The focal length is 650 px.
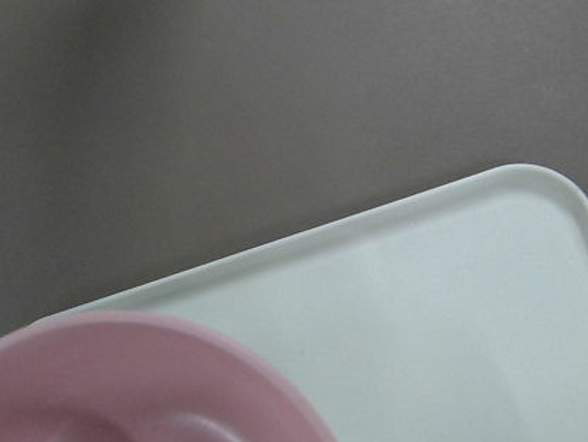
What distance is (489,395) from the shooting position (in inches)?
11.80

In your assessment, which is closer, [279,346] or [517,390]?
[517,390]

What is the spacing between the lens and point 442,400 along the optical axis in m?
0.304

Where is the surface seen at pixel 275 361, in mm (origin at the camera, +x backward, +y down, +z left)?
(-324, 70, 9)

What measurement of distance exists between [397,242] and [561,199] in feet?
0.265

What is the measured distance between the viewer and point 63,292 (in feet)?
1.167

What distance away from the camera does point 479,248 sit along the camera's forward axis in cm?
31.4

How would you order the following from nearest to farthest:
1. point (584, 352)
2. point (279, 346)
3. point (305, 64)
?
point (584, 352) < point (279, 346) < point (305, 64)

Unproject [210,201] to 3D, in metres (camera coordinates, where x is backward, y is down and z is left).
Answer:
(-0.349, -0.010, 0.044)

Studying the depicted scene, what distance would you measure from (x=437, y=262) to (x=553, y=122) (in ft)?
0.297

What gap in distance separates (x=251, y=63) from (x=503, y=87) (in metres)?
0.134

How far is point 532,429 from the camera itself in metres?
0.293

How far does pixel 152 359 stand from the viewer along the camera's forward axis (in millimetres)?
226

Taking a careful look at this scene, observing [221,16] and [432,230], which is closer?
[432,230]

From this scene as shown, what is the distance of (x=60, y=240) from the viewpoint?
0.362 m

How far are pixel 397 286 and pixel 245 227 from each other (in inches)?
3.32

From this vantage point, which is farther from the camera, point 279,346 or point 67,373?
point 279,346

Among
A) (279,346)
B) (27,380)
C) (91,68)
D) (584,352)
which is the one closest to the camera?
(27,380)

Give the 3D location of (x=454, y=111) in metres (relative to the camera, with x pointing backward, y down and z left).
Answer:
(-0.332, -0.056, -0.081)

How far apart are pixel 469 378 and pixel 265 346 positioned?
0.100 m

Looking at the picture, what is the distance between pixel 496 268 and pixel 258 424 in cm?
13.9

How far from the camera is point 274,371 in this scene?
12.38 inches

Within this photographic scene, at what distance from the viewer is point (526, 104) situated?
0.325 m
